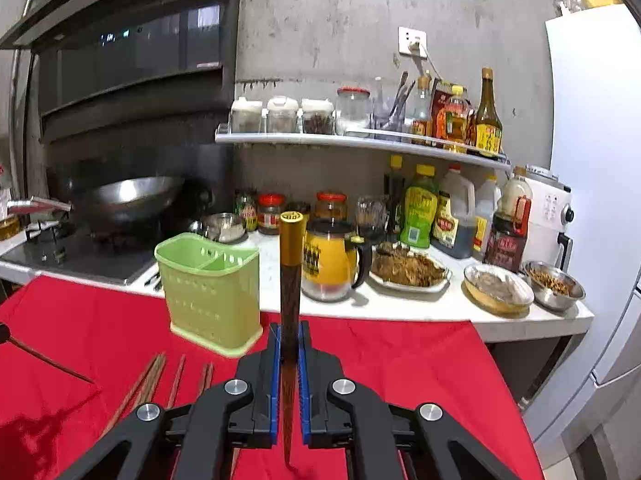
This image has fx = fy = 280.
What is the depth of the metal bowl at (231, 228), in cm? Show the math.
True span ~ 10.0 cm
Edges: (208, 231), (244, 223)
Apparent span = sqrt((244 - 208)**2 + (231 - 223)**2) = 37 px
Depth = focal length * true span / apparent span = 280 * 10.0 / 37 = 75.7 cm
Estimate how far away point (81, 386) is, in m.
0.283
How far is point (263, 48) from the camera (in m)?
0.648
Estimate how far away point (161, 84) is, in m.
0.689
